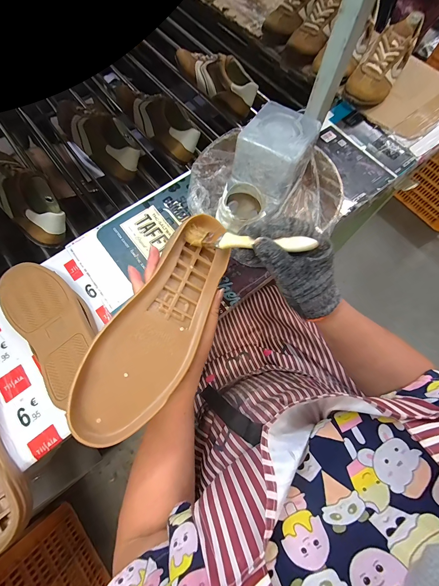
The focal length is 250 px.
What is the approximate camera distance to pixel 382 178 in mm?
518

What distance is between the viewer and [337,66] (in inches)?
14.92

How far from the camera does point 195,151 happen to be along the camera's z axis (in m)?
0.578

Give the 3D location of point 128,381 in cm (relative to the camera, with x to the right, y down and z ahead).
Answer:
(-8.9, 8.6, 24.6)

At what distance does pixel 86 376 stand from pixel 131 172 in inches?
18.29

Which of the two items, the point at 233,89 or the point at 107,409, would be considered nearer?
the point at 107,409

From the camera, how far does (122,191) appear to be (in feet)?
1.775

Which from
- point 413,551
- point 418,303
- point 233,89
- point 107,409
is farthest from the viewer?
point 418,303

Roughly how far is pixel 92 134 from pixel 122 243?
0.260 meters

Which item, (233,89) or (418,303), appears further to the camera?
(418,303)

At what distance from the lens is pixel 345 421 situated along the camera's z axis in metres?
0.246

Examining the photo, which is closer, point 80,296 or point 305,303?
point 305,303

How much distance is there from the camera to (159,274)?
280mm

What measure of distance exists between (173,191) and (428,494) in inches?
20.17

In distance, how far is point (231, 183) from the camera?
441 mm

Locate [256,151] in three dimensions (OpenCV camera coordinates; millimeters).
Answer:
(55, -212, 377)

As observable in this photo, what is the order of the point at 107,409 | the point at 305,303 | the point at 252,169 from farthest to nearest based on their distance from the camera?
1. the point at 252,169
2. the point at 305,303
3. the point at 107,409

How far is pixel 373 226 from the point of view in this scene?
1.427m

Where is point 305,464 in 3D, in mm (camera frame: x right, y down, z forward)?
(80, 158, 232)

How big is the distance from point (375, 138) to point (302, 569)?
698mm

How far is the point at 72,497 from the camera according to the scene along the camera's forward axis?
0.944 metres

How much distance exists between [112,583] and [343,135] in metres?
0.778
